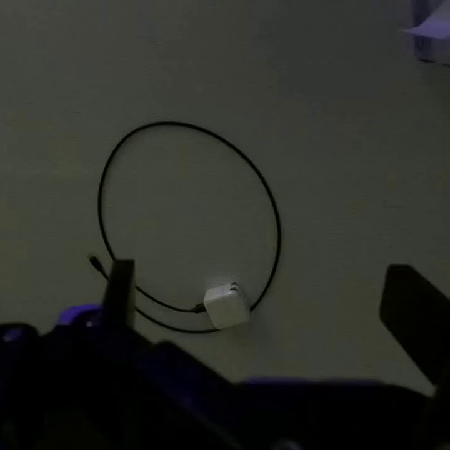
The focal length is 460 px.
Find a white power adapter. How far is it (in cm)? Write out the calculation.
Location: (225, 304)
Endpoints: (221, 285), (232, 325)
Size in pixels = sqrt((232 - 221)**2 + (325 - 285)**2) = 41 px
Actual size ~ 5.1 cm
Distance = focal length * actual size / size in pixels = 460 * 5.1 / 41 = 57.2 cm
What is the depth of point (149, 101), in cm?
50.0
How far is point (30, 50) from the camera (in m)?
0.50
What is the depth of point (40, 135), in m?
0.54
